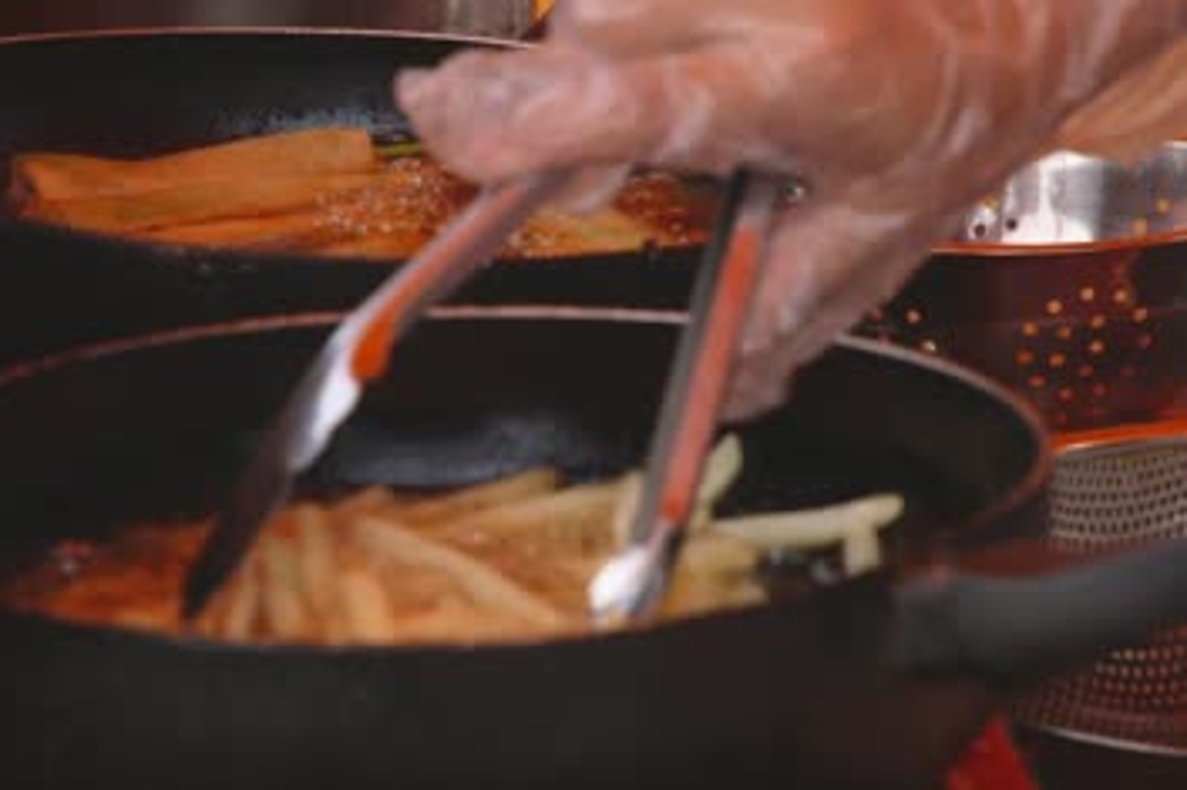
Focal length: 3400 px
- How long is the pile of french fries at [475, 559], measured along its longest visible side?
1. 0.084 meters 2. 0.196 meters 3. 0.128 meters 4. 0.055 meters
- 2.
- In three-dimensional space, how far apart are the metal tong at [691, 401] and the pile of french fries at [475, 559]?
1. 0.037 meters 2. 0.091 meters 3. 0.058 meters
- 2.
